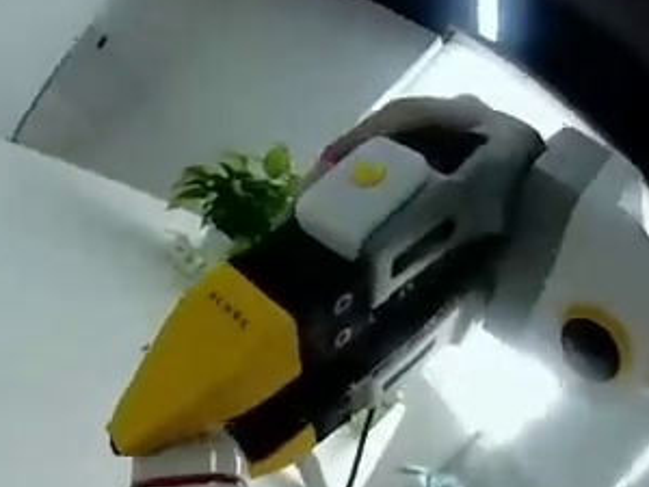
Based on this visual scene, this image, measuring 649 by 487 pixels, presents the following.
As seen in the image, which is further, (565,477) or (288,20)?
(288,20)

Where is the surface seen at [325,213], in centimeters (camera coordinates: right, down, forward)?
(0.0, -0.7, 10.2)

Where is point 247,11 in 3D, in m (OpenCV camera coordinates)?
(-0.392, -1.670, 2.926)

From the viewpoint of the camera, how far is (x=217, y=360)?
3.40 inches

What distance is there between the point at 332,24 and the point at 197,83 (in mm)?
965

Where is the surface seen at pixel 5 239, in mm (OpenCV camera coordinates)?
(-445, -36, 547)

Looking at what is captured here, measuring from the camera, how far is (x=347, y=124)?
8.758 ft

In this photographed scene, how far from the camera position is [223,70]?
2867mm

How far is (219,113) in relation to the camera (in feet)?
9.239

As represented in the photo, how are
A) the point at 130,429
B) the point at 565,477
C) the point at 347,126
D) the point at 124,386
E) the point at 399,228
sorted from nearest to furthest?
the point at 130,429 → the point at 399,228 → the point at 124,386 → the point at 565,477 → the point at 347,126

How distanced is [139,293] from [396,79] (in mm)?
2377

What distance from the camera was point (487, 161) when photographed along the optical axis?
0.116 metres

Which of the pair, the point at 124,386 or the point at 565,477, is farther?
the point at 565,477

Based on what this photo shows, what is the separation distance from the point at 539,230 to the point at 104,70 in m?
3.591

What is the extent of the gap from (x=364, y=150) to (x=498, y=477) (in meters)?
2.257

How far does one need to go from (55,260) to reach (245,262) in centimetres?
63.0

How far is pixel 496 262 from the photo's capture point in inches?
5.80

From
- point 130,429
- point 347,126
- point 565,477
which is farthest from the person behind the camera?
point 347,126

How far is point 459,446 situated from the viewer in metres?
1.998

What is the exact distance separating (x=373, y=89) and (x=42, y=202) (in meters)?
2.261

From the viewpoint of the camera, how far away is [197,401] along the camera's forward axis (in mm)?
85

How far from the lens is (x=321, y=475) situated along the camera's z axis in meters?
0.574

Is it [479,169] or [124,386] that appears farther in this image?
[124,386]
